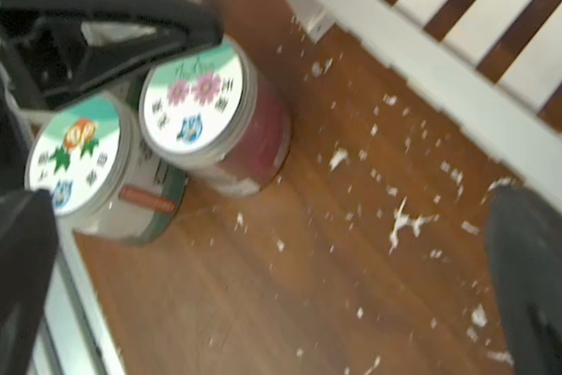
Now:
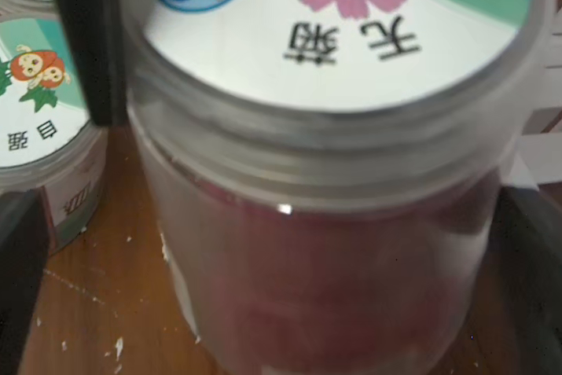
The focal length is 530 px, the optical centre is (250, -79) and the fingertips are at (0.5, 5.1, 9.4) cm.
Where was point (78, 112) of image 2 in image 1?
[112, 136]
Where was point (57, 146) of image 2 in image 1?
[112, 162]
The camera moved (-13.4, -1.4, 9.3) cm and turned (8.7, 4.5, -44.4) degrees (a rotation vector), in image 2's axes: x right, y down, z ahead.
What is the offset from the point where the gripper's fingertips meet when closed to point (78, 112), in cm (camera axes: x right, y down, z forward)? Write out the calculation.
Match in image 1: (112, 136)
Lens distortion: small, but non-square pixels can throw off triangulation
Depth by eye: about 26.0 cm
Right of the camera: about -8.5 cm
Down from the camera: about 8.8 cm
From the fingertips = (right, down, depth) - fingertips = (-8.5, 8.8, 26.0) - (0.5, 5.1, 9.4) = (-9.0, 3.7, 16.6) cm
Between the fingers? no
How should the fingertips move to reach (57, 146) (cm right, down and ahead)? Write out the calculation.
Match in image 1: (112, 162)
Lens distortion: small, but non-square pixels can throw off triangulation
Depth by eye: about 24.6 cm
Right of the camera: about -9.0 cm
Down from the camera: about 9.8 cm
From the fingertips = (right, down, depth) - fingertips = (-9.0, 9.8, 24.6) - (0.5, 5.1, 9.4) = (-9.5, 4.7, 15.2) cm
Between the fingers? no
